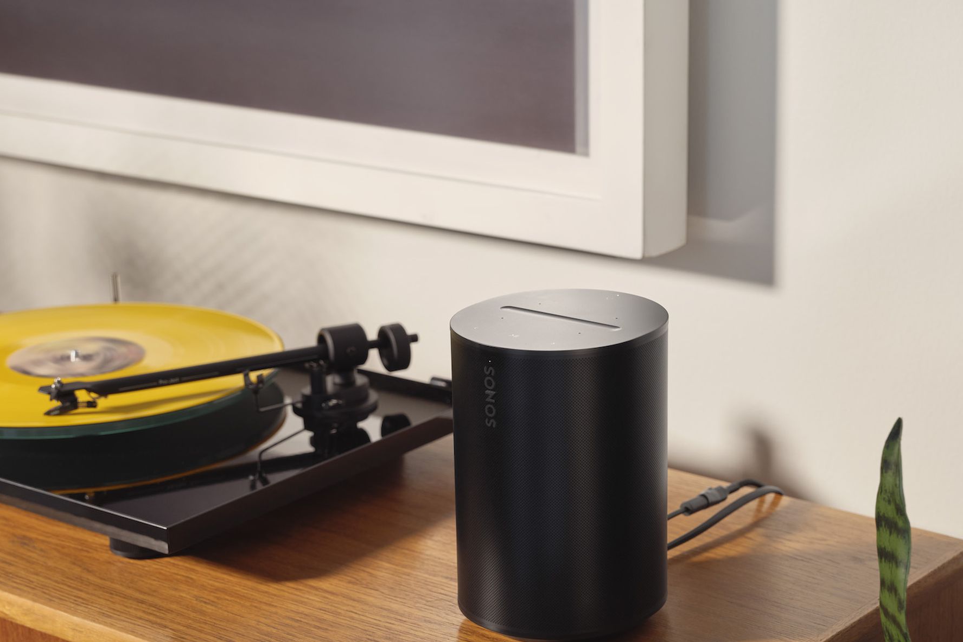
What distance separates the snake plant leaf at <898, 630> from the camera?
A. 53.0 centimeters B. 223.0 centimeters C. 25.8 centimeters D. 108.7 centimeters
D

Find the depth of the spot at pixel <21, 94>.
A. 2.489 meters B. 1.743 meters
B

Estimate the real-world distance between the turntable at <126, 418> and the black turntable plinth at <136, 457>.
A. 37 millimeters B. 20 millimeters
A

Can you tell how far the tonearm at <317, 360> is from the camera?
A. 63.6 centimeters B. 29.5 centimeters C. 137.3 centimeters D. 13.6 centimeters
C

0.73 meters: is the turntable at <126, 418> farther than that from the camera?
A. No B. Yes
B

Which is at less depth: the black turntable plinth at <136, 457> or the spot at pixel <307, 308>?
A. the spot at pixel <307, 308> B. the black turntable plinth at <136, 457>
B

